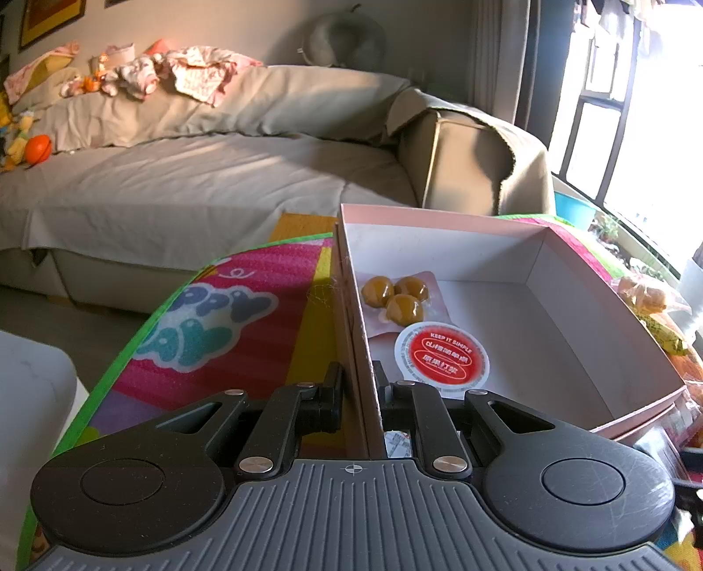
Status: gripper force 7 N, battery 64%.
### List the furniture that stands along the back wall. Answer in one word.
Sofa

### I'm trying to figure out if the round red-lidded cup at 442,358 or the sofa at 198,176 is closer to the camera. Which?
The round red-lidded cup

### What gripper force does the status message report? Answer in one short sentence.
The reported gripper force is 7 N.

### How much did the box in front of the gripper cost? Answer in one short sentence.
The photo doesn't show what the box cost, so I can't tell.

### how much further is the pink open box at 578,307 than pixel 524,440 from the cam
15.9 centimetres

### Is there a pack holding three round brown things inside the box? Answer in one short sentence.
Yes, a pack with three round brown things is inside the box.

